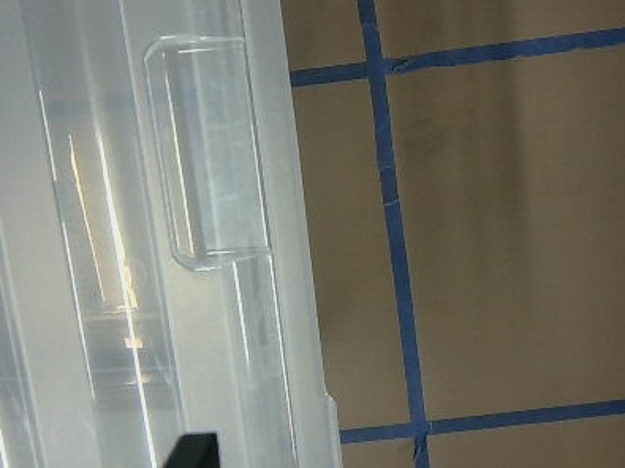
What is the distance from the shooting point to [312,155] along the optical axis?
0.45 m

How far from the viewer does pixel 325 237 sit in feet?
1.52

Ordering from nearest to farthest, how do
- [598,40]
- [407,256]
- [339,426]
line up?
1. [598,40]
2. [407,256]
3. [339,426]

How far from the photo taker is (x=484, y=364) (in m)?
0.47

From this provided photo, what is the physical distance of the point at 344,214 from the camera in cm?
45.9

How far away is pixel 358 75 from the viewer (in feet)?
1.43

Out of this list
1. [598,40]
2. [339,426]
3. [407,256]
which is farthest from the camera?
[339,426]

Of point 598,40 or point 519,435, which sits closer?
point 598,40

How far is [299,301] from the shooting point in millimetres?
313

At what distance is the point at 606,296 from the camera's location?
455 mm

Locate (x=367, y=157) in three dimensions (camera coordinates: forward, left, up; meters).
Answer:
(0.448, -0.034, 0.047)

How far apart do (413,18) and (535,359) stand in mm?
231

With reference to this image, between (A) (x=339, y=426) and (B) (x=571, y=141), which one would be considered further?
(A) (x=339, y=426)

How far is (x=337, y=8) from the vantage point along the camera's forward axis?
1.403ft

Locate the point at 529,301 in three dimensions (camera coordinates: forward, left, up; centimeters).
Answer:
(46.1, -13.8, -4.3)

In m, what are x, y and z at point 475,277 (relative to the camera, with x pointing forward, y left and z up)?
(0.461, -0.103, -0.028)

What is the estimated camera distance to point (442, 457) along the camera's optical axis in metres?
0.49

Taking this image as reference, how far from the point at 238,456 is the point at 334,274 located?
144 mm

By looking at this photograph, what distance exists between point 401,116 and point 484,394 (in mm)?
191

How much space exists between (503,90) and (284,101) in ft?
0.63

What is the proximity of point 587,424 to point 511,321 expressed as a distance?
0.290ft

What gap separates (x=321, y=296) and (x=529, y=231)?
13.8cm
